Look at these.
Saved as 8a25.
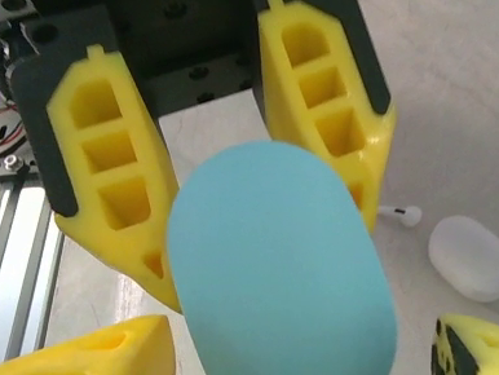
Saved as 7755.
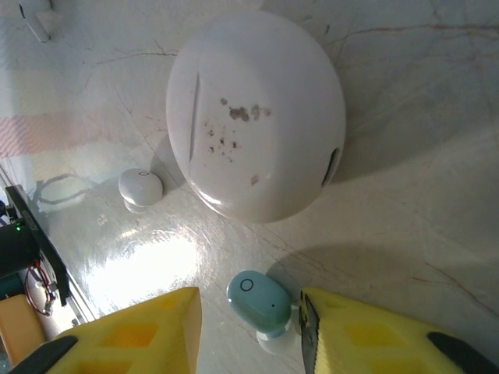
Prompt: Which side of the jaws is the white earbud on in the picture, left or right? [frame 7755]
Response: left

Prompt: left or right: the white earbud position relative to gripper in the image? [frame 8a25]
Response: right

